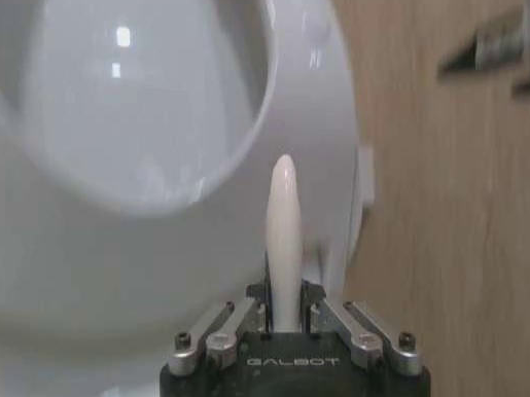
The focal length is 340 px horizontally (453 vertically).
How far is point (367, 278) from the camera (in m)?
0.736
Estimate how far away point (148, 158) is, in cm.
27.8
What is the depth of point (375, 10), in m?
0.700
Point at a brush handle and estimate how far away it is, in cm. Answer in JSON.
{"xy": [283, 237], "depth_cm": 17.9}
